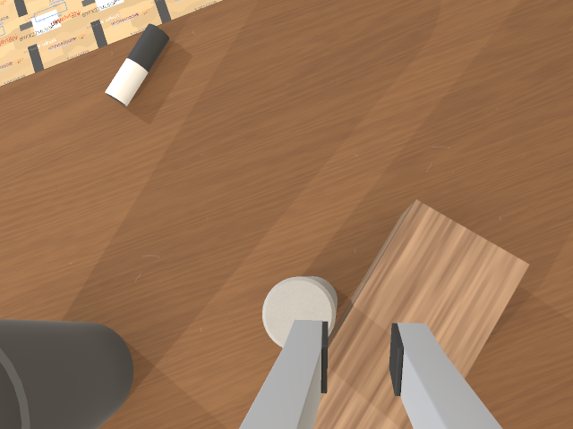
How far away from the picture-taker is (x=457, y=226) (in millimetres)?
203

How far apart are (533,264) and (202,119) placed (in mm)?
209

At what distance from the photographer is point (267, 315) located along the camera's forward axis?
0.569 ft

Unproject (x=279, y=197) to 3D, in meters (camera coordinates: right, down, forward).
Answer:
(-0.004, -0.010, 0.270)

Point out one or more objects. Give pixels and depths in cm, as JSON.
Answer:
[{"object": "cup", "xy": [38, 366], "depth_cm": 17.9}, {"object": "cylinder", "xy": [298, 305], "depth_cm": 17.3}, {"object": "battery", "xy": [137, 64], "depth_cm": 27.8}, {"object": "block", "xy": [415, 290], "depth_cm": 20.2}]

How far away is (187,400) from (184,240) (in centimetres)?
9.0

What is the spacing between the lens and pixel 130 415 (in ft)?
0.87

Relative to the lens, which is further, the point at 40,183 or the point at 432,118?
the point at 40,183

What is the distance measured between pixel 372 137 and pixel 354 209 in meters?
0.04

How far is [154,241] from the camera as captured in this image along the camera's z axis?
0.905ft

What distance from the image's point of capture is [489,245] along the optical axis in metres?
0.20

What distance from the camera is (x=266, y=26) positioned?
0.29 meters

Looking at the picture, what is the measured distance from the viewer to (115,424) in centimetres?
26.4

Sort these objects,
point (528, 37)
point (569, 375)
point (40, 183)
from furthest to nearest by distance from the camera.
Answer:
point (40, 183), point (528, 37), point (569, 375)

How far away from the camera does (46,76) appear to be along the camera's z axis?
29.9 centimetres

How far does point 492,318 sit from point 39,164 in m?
0.27

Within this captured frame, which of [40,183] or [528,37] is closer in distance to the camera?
[528,37]

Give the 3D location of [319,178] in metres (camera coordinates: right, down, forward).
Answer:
(0.019, -0.021, 0.269)
